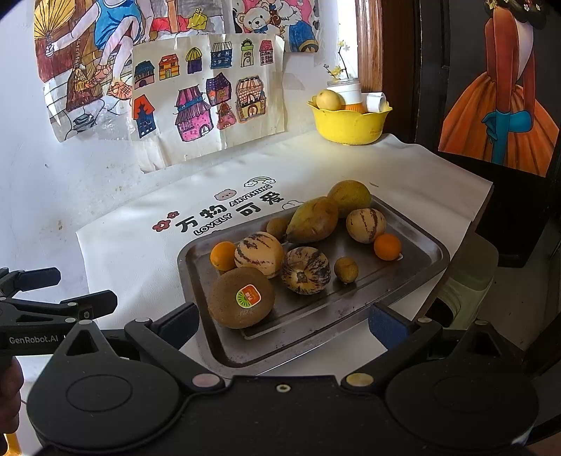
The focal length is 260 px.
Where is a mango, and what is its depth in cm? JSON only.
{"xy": [314, 220], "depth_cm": 31.4}
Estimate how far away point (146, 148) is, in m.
0.433
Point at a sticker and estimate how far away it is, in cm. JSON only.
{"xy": [239, 298], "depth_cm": 22.1}
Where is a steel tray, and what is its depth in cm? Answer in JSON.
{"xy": [414, 276], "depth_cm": 27.6}
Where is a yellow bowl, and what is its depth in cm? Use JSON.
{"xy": [350, 121], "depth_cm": 52.5}
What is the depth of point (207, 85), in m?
0.445
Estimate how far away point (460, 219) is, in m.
0.345
